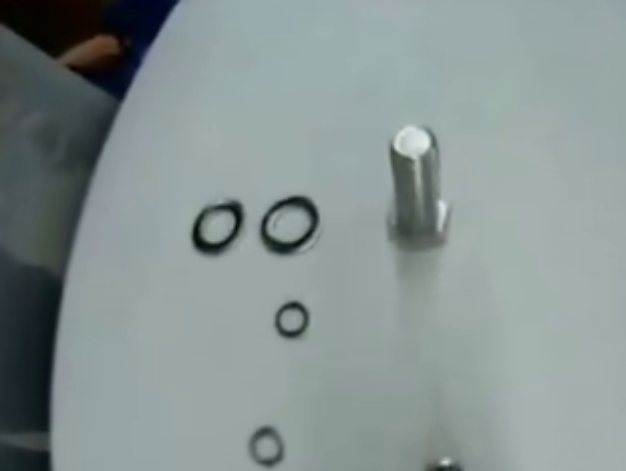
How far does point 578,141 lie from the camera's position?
0.709ft

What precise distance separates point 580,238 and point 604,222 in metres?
0.02

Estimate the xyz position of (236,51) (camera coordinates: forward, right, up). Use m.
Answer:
(0.333, -0.072, 0.154)

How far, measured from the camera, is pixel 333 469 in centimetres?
17.2

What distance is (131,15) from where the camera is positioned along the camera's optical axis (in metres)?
0.73

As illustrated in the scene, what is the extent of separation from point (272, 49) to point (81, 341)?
250 mm

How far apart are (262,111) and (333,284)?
14.0 cm

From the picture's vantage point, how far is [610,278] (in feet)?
0.57

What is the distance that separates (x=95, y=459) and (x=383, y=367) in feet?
0.60

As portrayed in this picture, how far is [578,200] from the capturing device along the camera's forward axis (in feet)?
0.65

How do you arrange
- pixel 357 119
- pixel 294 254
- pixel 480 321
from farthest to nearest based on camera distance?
pixel 357 119 > pixel 294 254 > pixel 480 321

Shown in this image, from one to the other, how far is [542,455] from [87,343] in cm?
26.7

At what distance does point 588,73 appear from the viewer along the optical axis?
240 mm

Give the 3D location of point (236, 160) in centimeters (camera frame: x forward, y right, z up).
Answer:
(27.1, -5.1, 4.9)

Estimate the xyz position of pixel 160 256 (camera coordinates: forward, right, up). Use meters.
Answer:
(0.253, -0.096, -0.010)

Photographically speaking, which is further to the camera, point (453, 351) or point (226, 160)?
point (226, 160)

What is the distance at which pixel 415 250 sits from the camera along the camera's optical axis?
0.21 meters

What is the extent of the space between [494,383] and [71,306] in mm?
268

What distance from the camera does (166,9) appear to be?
771 millimetres

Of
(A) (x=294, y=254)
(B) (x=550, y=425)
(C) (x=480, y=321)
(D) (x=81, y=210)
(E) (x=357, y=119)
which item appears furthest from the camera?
(D) (x=81, y=210)

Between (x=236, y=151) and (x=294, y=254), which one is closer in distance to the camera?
(x=294, y=254)

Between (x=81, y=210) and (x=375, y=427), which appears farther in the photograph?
(x=81, y=210)

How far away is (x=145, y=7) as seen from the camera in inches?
29.61
